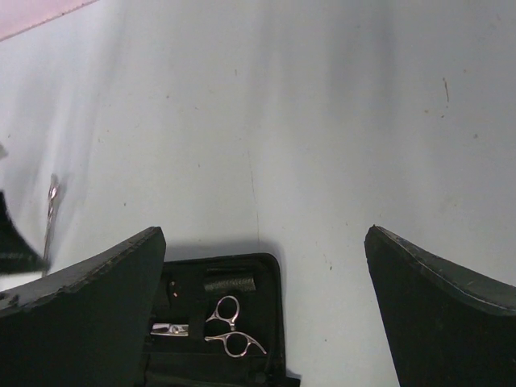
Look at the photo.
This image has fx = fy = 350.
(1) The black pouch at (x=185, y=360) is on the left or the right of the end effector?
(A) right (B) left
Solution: (B) left
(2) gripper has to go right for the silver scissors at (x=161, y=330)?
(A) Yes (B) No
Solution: (B) No
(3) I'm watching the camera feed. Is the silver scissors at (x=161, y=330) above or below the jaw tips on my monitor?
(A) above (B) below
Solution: (B) below
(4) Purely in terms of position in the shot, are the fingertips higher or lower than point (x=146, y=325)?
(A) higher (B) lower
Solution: (A) higher
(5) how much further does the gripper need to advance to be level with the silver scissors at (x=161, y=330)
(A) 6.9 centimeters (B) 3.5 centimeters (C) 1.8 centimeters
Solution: (B) 3.5 centimeters
